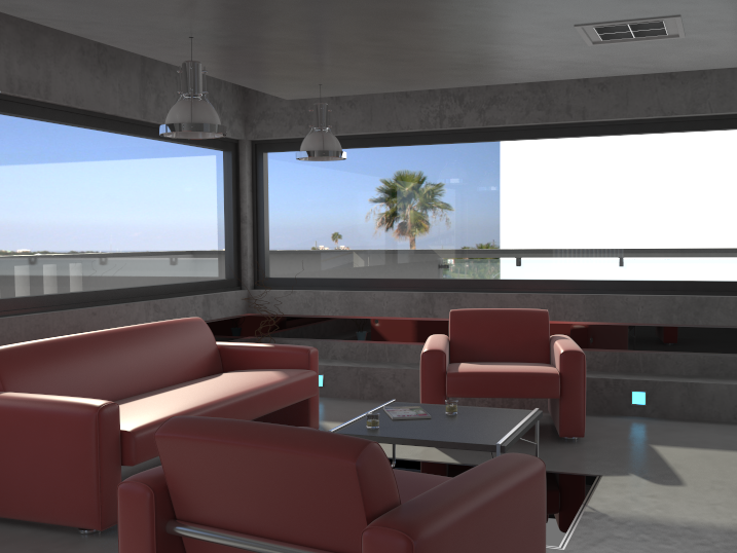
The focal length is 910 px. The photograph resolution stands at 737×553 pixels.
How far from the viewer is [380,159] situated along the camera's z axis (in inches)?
345

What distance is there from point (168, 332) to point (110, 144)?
5.99 ft

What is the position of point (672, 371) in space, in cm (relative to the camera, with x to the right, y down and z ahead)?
(257, 80, 768)

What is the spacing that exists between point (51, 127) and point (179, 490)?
14.5 ft

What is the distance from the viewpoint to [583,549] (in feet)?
14.0

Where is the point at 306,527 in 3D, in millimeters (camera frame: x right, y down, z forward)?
(-189, 769, 2772)

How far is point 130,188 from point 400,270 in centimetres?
265

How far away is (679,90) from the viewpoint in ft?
24.8

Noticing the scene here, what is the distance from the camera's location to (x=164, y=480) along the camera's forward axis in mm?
3069

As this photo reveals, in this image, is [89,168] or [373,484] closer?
[373,484]

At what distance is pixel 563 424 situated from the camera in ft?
21.3

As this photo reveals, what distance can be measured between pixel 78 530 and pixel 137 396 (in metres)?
1.28

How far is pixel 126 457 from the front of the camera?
4606mm

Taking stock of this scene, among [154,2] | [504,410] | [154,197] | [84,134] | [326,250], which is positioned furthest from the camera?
[326,250]

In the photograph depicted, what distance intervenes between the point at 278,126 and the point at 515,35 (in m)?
4.00

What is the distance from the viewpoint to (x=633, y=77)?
7.70 m

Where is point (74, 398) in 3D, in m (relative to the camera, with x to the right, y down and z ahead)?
(-1.49, 0.62, 4.60)

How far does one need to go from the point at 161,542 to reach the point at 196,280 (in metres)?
5.63

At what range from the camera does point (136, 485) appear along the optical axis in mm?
3043

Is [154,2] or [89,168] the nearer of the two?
[154,2]

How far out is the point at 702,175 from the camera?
771cm

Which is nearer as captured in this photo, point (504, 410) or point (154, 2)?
point (154, 2)

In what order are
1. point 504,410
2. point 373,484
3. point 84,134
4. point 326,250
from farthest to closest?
point 326,250 → point 84,134 → point 504,410 → point 373,484
